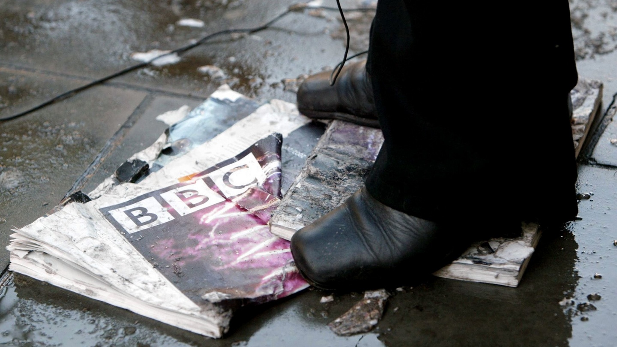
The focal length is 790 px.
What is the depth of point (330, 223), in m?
0.946
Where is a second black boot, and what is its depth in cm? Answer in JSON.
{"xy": [372, 245], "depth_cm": 92.1}
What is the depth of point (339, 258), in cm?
91.8
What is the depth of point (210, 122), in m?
1.245
